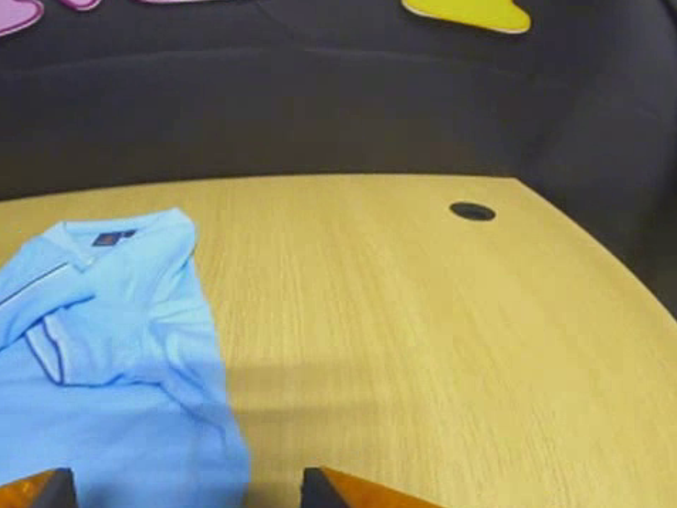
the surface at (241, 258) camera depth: 428 mm
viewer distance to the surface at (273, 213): 520 mm
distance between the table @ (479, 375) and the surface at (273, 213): 311 mm
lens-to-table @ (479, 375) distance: 318 mm
